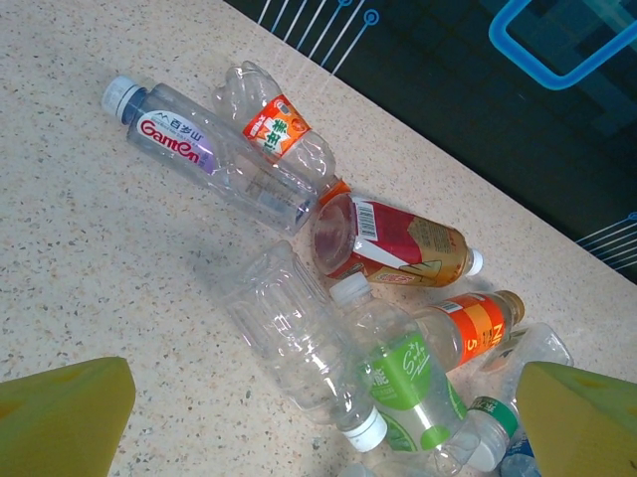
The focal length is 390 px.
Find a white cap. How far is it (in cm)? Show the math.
Pixel: (370, 432)
Edge pixels: (352, 445), (383, 420)
Apparent span = √((383 - 352)² + (445 - 420)²) = 40 px
Real span ≈ 2.8 cm
Depth = focal length · real span / apparent span = 390 · 2.8 / 40 = 27.3 cm
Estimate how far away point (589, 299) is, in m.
0.581
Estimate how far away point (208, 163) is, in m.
0.296
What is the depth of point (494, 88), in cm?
48.1
